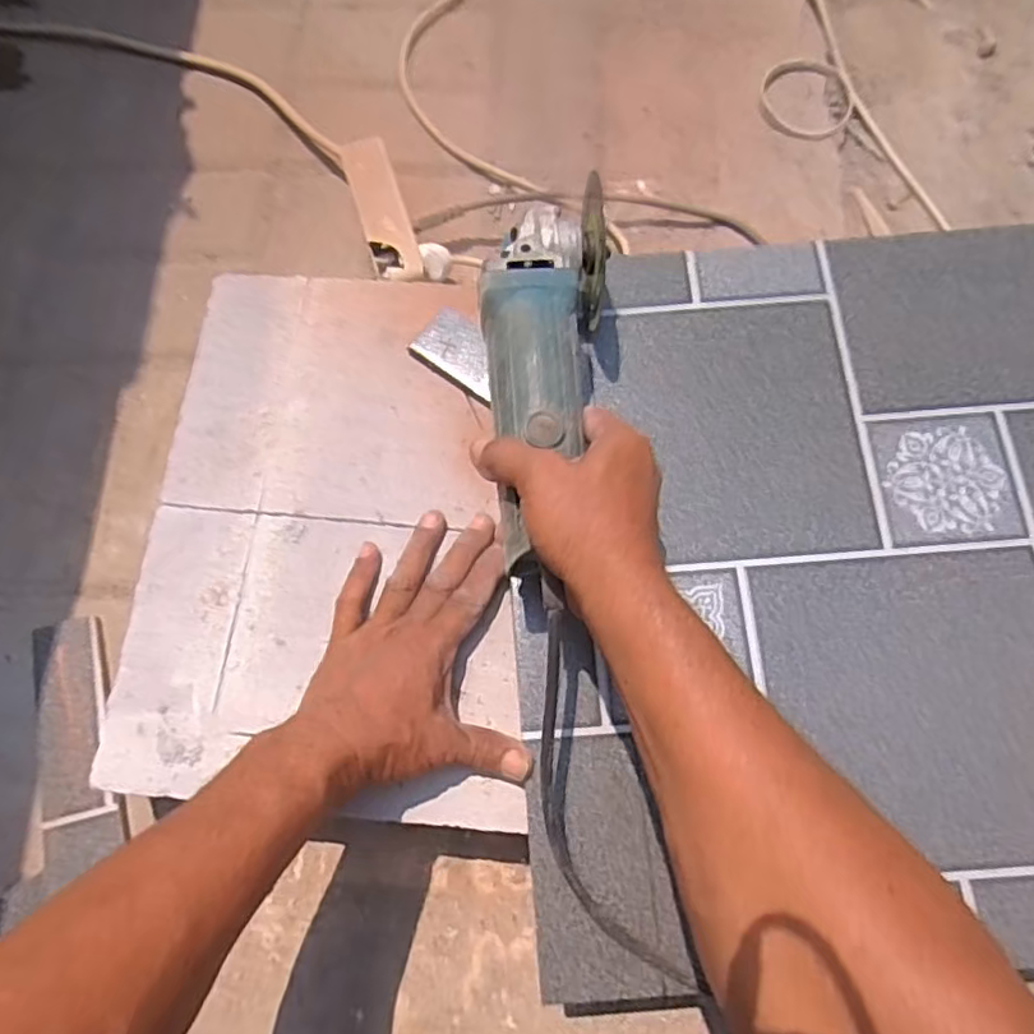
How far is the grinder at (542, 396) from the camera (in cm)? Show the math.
Edges: (556, 211), (512, 576)
Real size ~ 24.1 cm
Size in pixels = sqrt((556 - 512)**2 + (576 - 211)**2) = 368 px
Focal length ~ 730 px
Distance from the camera = focal length * real size / size in pixels = 730 * 24.1 / 368 = 47.8 cm
